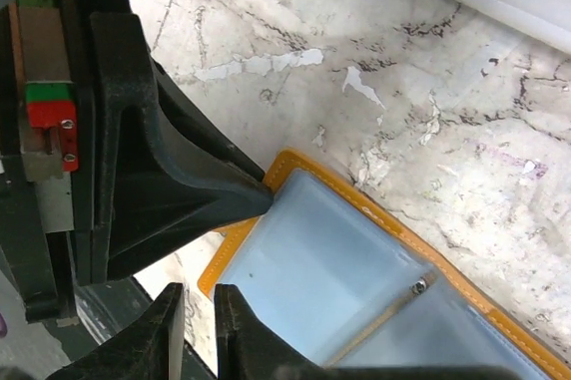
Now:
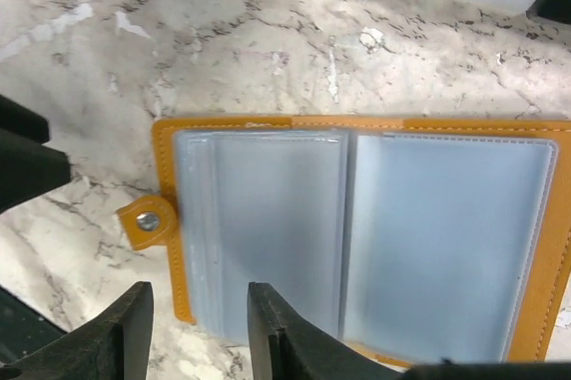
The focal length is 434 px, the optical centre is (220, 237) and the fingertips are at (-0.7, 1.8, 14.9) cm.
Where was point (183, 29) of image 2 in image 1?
[423, 105]
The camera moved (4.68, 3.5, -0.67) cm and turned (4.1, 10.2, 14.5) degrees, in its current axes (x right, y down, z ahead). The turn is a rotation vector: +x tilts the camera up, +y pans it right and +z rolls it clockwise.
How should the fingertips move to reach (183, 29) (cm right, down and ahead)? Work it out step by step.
In image 1: (423, 105)
Lens distortion: small
With the camera's turn undone = (423, 105) rotated by (-4.1, -10.2, -14.5) degrees = (301, 111)
Shift in x = 301 - 183 = 118 px
Pixels from centre = 301 - 220 = 81 px
Depth = (focal length * move right - pixels from centre * move ahead) / shift = (434 * 4.68 - 81 * (-0.67)) / 118 = (2031.12 - (-54.27)) / 118 = 2085.39 / 118 = 17.7 cm
Right of the camera = (x - centre x) * depth / focal length = (183 - 220) * 17.7 / 434 = -1.5 cm
Down from the camera = (y - centre y) * depth / focal length = (29 - 237) * 17.7 / 434 = -8.5 cm
Offset = (right, down, depth) - fingertips = (-1.5, -8.5, 17.7) - (-0.7, 1.8, 14.9) = (-0.8, -10.3, 2.8) cm
Between the fingers? no
